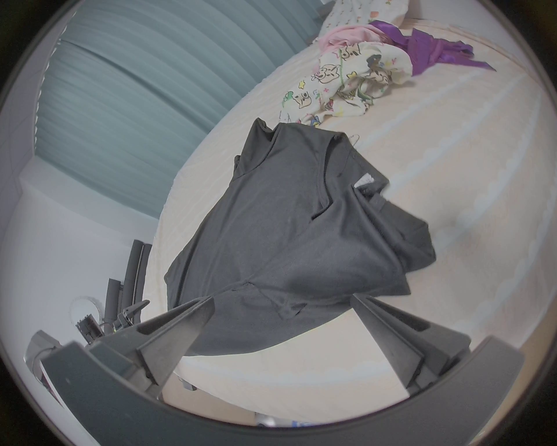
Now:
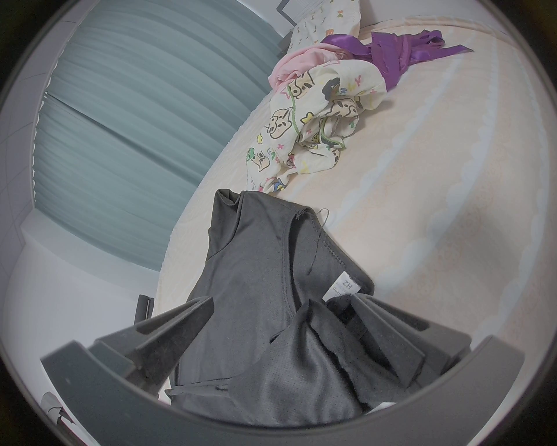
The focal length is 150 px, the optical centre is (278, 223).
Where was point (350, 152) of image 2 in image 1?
[376, 107]
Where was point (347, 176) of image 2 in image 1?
[373, 121]
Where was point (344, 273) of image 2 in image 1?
[367, 174]
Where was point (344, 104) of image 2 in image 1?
[379, 73]
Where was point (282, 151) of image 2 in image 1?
[326, 94]
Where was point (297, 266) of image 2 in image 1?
[329, 172]
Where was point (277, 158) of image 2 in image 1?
[320, 99]
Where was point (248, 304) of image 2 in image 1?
[278, 206]
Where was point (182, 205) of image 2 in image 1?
[188, 151]
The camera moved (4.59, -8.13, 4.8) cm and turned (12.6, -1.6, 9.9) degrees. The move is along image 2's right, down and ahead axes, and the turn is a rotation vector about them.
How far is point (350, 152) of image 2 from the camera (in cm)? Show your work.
In image 1: (376, 107)
Lens distortion: too large to triangulate
Depth by eye ≈ 16.7 cm
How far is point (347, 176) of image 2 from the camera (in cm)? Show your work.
In image 1: (373, 121)
Lens distortion: too large to triangulate
Depth by eye ≈ 15.6 cm
